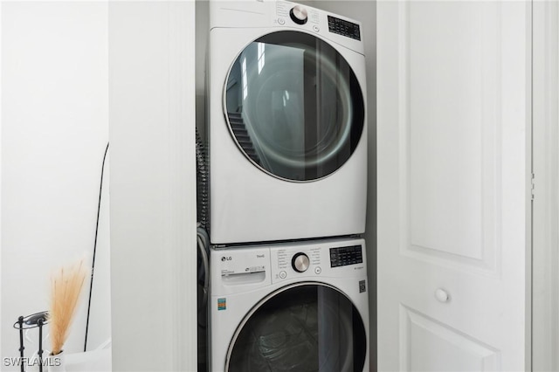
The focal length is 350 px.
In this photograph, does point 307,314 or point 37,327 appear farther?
point 307,314

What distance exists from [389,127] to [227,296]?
28.3 inches

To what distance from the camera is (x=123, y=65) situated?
849mm

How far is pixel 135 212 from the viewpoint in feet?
2.80

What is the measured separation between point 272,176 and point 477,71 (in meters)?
0.61

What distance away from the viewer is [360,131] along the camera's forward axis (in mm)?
1226

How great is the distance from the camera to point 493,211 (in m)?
0.79

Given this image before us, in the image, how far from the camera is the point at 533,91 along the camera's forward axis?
72 cm

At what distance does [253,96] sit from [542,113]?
74 cm

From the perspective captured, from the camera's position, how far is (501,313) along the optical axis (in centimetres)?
77

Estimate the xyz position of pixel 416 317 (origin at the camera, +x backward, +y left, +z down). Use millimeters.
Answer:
(-1006, -398, 383)

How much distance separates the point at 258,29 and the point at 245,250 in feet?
2.28

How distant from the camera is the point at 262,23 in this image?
1.09 m

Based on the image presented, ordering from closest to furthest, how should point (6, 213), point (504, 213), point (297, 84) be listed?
1. point (504, 213)
2. point (6, 213)
3. point (297, 84)

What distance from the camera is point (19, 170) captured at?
0.92m

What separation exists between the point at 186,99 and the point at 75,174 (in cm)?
39

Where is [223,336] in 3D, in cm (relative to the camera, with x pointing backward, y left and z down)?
(-102, 17, 45)

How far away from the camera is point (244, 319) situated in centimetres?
105

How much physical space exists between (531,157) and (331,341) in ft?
2.70

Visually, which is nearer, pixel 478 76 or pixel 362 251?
pixel 478 76

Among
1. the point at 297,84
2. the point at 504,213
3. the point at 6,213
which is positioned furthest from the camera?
the point at 297,84

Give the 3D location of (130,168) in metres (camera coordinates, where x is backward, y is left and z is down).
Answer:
(-0.85, 0.37, -0.04)

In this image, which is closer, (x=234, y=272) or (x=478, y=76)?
(x=478, y=76)
